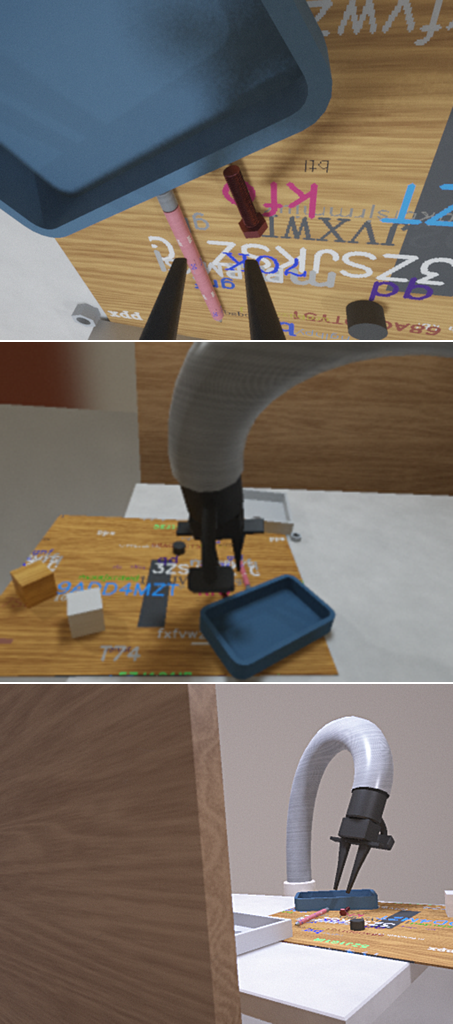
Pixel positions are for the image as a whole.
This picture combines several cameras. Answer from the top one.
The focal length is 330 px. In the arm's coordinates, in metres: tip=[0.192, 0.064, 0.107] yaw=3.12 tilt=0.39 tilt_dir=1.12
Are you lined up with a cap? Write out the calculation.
Cap: at (366, 320)
Going straight down, the gripper lands at: (232, 192)
Error right in the image: about 0.084 m
Error up in the image: about -0.074 m
Image right, in the arm's axes = (cos(yaw), sin(yaw)) = (cos(3.12), sin(3.12)) = (-1.000, 0.022)
Image up, in the arm's axes = (-sin(yaw), cos(yaw)) = (-0.022, -1.000)
Move = error right * image right + error up * image up = 0.084 * (-1.000, 0.022) + (-0.074) * (-0.022, -1.000) = (-0.082, 0.076) m
New position = tip + move = (0.192, 0.064) + (-0.082, 0.076) = (0.110, 0.140) m
Distance to move = sqrt((-0.082)^2 + 0.076^2) = 0.112 m
Lined up (within 0.02 m)? 0.112 >= 0.02, so no
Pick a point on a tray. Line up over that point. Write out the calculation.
Tray: at (144, 98)
Going straight down, the gripper lands at: (232, 192)
Error right in the image: about -0.037 m
Error up in the image: about 0.048 m
Image right, in the arm's axes = (cos(yaw), sin(yaw)) = (cos(3.12), sin(3.12)) = (-1.000, 0.022)
Image up, in the arm's axes = (-sin(yaw), cos(yaw)) = (-0.022, -1.000)
Move = error right * image right + error up * image up = -0.037 * (-1.000, 0.022) + 0.048 * (-0.022, -1.000) = (0.036, -0.049) m
New position = tip + move = (0.192, 0.064) + (0.036, -0.049) = (0.228, 0.015) m
Distance to move = sqrt(0.036^2 + (-0.049)^2) = 0.061 m
Already lined up (within 0.02 m)? 0.061 >= 0.02, so no
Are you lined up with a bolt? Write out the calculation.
Bolt: at (244, 204)
Going straight down, the gripper lands at: (232, 192)
Error right in the image: about 0.007 m
Error up in the image: about 0.003 m
Image right, in the arm's axes = (cos(yaw), sin(yaw)) = (cos(3.12), sin(3.12)) = (-1.000, 0.022)
Image up, in the arm's axes = (-sin(yaw), cos(yaw)) = (-0.022, -1.000)
Move = error right * image right + error up * image up = 0.007 * (-1.000, 0.022) + 0.003 * (-0.022, -1.000) = (-0.007, -0.003) m
New position = tip + move = (0.192, 0.064) + (-0.007, -0.003) = (0.185, 0.061) m
Distance to move = sqrt((-0.007)^2 + (-0.003)^2) = 0.008 m
Lined up (within 0.02 m)? 0.008 < 0.02, so yes
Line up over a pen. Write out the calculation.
Pen: at (190, 251)
Going straight down, the gripper lands at: (232, 192)
Error right in the image: about -0.021 m
Error up in the image: about -0.043 m
Image right, in the arm's axes = (cos(yaw), sin(yaw)) = (cos(3.12), sin(3.12)) = (-1.000, 0.022)
Image up, in the arm's axes = (-sin(yaw), cos(yaw)) = (-0.022, -1.000)
Move = error right * image right + error up * image up = -0.021 * (-1.000, 0.022) + (-0.043) * (-0.022, -1.000) = (0.022, 0.043) m
New position = tip + move = (0.192, 0.064) + (0.022, 0.043) = (0.214, 0.107) m
Distance to move = sqrt(0.022^2 + 0.043^2) = 0.048 m
Already lined up (within 0.02 m)? 0.048 >= 0.02, so no
